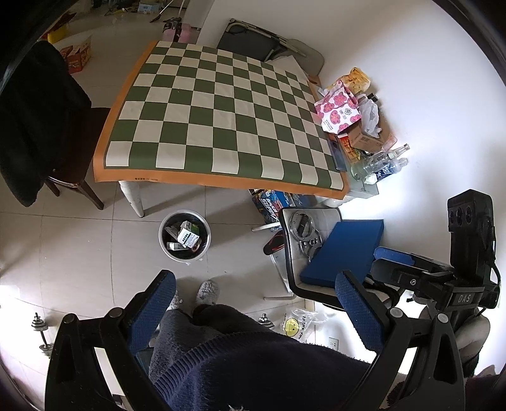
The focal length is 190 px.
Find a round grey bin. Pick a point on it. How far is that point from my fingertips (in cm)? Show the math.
Where the fingertips would meet: at (254, 265), depth ≈ 13.1 cm
Round grey bin: at (164, 243), depth ≈ 82.9 cm
Ahead = object depth - fingertip depth = 82.9 - 13.1 = 69.8 cm
Right of the fingertips ≈ -41.7 cm
Down from the fingertips ≈ 9.7 cm
Straight-line distance = sqrt(ahead^2 + right^2 + down^2) = sqrt(69.8^2 + (-41.7)^2 + 9.7^2) = 81.9 cm
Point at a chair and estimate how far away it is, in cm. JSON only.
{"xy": [294, 253], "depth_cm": 90.0}
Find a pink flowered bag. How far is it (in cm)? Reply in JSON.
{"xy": [338, 110], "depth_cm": 69.4}
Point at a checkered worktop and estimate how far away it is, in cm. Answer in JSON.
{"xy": [221, 120], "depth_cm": 54.8}
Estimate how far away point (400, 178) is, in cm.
76.4
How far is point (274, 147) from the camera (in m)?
0.611
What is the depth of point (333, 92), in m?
0.710
